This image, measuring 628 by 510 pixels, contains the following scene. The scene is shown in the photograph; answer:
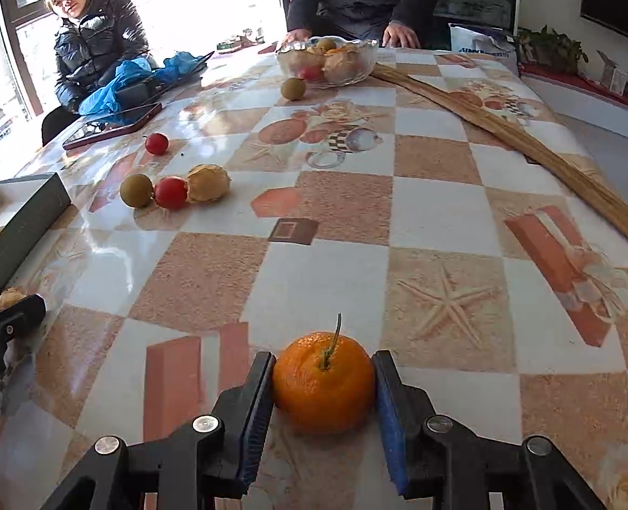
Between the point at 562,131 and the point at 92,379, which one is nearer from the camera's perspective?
the point at 92,379

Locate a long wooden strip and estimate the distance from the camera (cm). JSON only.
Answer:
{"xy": [529, 150], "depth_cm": 21.3}

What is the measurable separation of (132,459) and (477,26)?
184.9 cm

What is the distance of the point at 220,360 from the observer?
0.134 meters

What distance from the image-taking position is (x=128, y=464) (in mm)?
59

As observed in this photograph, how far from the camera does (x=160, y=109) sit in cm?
39.3

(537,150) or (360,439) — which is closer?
(360,439)

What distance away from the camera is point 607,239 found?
0.152 metres

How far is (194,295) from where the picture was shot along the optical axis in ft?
0.526

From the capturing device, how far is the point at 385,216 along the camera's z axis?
0.612ft

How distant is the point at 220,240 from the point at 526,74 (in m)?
1.869

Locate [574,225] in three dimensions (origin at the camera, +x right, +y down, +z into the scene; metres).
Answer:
(0.164, -0.022, 0.165)

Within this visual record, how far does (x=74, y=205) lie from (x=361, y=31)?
1.113 m

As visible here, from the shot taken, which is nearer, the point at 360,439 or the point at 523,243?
the point at 360,439

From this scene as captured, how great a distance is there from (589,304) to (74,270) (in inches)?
12.25

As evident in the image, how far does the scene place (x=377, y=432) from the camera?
0.107 metres

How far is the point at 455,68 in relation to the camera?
397mm

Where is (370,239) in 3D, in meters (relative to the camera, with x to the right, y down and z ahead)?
(0.030, -0.008, 0.175)
